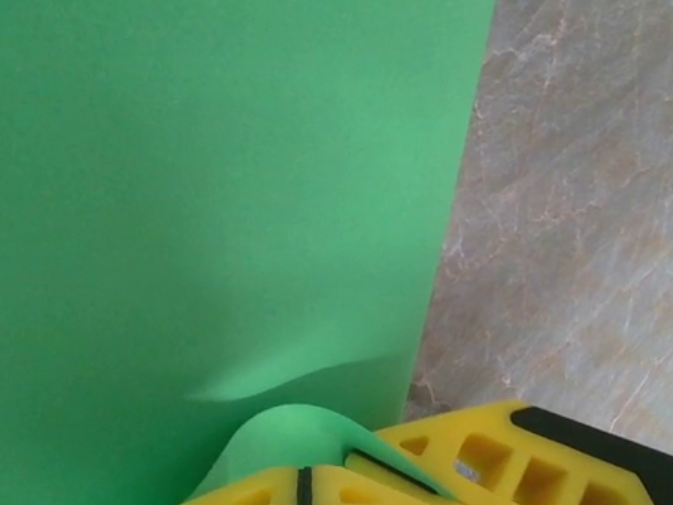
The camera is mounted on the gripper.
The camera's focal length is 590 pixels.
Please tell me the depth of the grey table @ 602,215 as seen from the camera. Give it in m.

~0.19 m

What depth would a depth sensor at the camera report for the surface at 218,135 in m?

~0.08 m

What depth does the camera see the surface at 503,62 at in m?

~0.12 m

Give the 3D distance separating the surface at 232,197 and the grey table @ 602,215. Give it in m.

~0.14 m

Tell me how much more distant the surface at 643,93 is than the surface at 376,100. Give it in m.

~0.07 m

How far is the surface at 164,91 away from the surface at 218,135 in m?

~0.01 m

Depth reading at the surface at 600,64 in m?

~0.15 m

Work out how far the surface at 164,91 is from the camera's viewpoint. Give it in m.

~0.08 m

